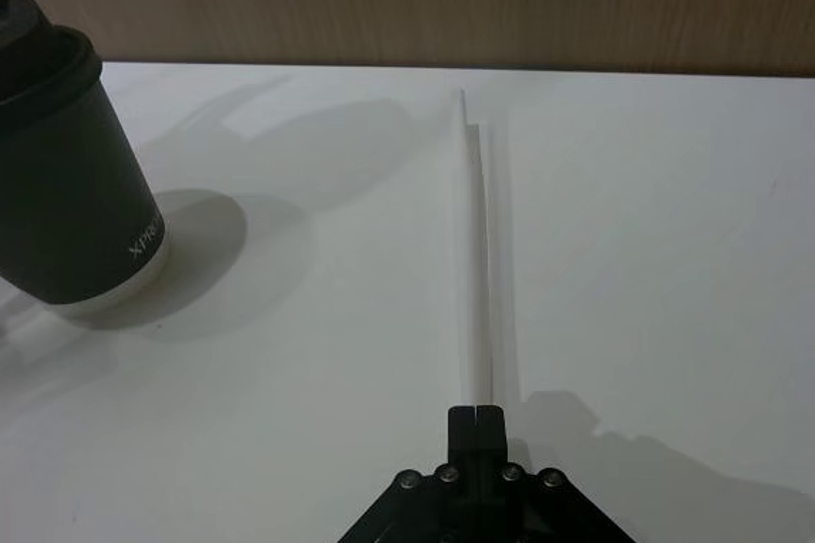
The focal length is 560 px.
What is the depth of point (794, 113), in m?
0.287
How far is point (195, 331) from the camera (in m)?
0.232
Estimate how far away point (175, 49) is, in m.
0.407
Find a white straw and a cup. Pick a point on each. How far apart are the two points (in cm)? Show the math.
White straw: at (475, 232), depth: about 25.3 cm
Cup: at (60, 161), depth: about 19.0 cm
Offset across the image: about 14.8 cm
Depth offset = 25.3 - 19.0 = 6.3 cm
Total distance = sqrt(offset across the image^2 + depth offset^2) = sqrt(14.8^2 + 6.3^2) = 16.1 cm
